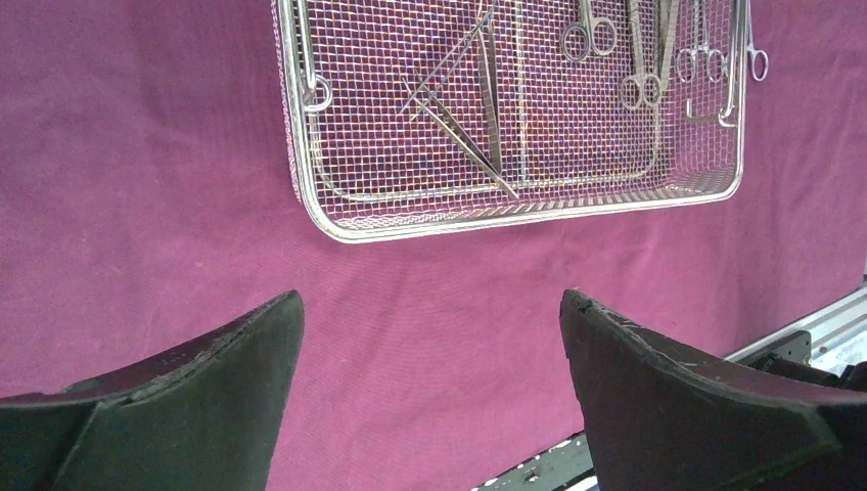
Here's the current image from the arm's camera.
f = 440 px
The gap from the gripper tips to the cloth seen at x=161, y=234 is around one hundred seventy-four millimetres.
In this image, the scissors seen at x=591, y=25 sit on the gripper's right.
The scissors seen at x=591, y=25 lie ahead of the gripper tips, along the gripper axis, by two hundred seventy-eight millimetres.
